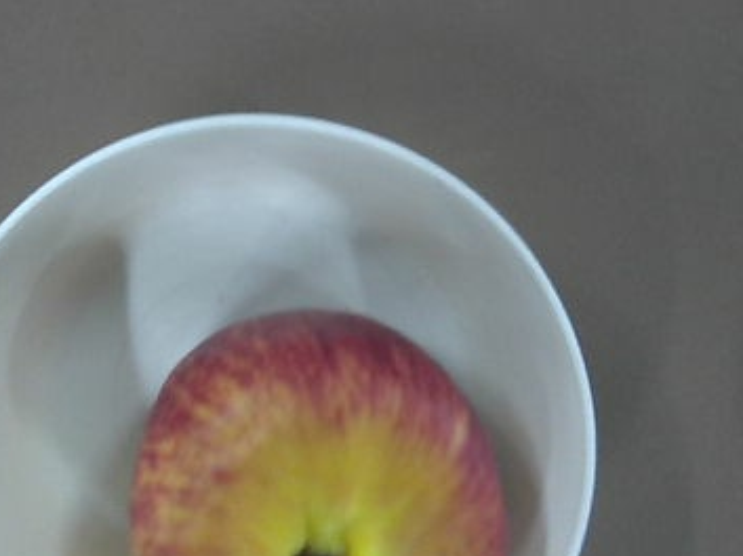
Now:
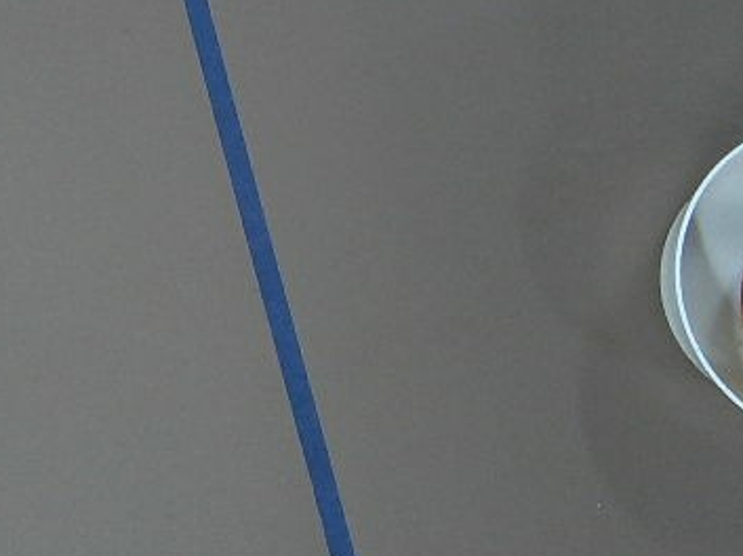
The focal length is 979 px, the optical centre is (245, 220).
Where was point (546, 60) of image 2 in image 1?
out of view
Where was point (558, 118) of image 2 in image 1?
out of view
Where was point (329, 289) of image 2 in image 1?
out of view
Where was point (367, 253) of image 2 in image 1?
out of view
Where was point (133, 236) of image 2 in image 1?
out of view
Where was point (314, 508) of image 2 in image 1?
out of view
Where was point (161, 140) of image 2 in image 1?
out of view
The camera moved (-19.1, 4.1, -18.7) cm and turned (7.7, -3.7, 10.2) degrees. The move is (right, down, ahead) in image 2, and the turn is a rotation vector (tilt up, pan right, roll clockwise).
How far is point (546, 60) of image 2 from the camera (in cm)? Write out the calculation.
Match in image 1: out of view, so can't triangulate
Estimated depth: about 41.4 cm
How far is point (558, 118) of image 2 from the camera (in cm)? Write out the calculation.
Match in image 1: out of view, so can't triangulate
Estimated depth: about 41.2 cm
